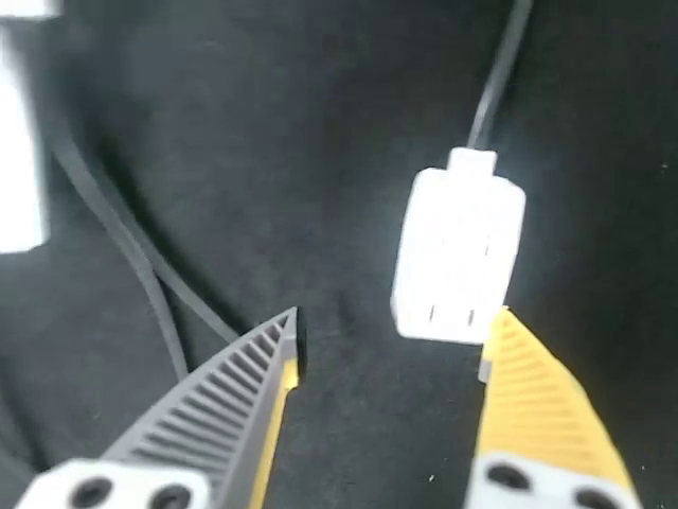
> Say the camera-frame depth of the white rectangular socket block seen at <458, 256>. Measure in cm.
Roughly 13.1 cm
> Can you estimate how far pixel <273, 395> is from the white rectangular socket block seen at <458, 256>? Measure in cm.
Roughly 6.2 cm
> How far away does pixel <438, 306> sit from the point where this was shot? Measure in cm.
Roughly 13.5 cm
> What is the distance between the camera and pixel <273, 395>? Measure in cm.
Roughly 10.4 cm
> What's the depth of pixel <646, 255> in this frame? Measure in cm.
Roughly 15.6 cm
